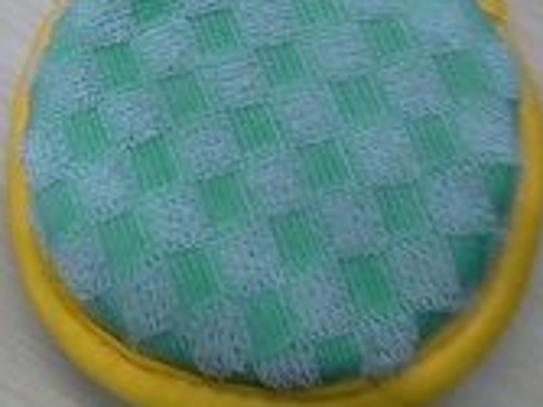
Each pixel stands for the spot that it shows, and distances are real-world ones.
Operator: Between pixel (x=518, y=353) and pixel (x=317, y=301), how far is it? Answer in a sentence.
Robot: That's roughly 56 millimeters.
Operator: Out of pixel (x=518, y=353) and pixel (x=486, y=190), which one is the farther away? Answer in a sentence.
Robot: Pixel (x=518, y=353) is further.
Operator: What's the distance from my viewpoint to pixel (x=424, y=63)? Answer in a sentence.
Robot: That's 149 millimeters.
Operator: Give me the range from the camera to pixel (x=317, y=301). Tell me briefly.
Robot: Estimated at 135 millimeters.
